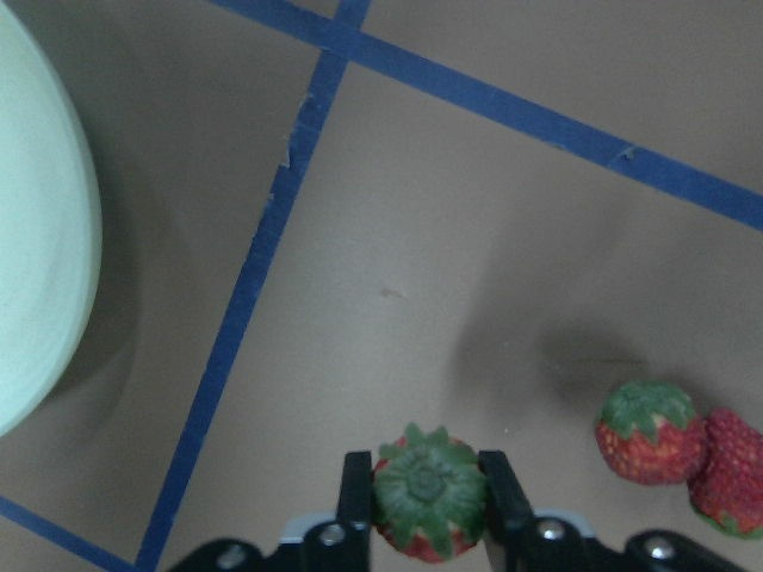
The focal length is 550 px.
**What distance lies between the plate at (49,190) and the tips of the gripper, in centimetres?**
16.5

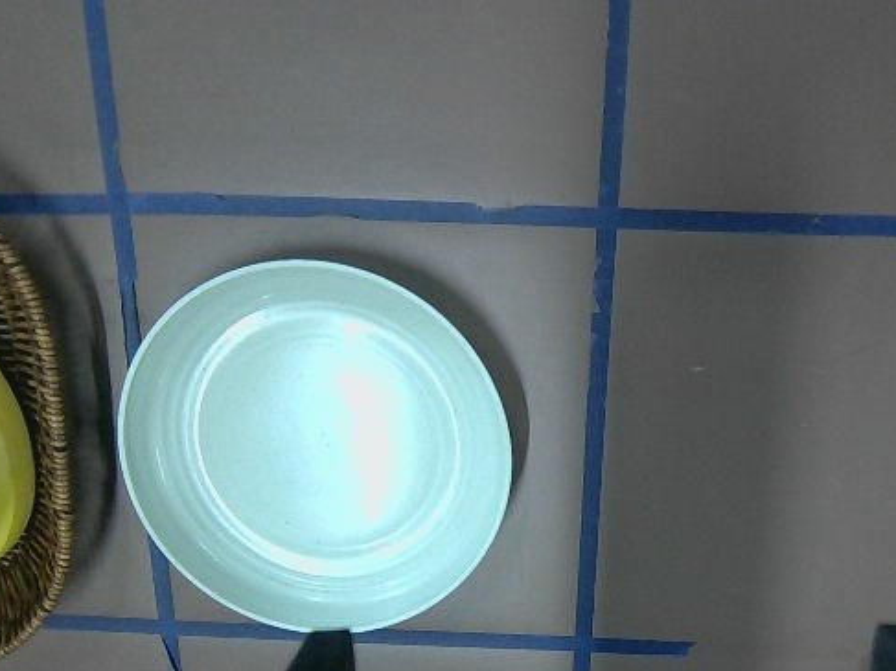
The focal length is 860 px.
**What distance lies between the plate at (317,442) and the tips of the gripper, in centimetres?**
31.7

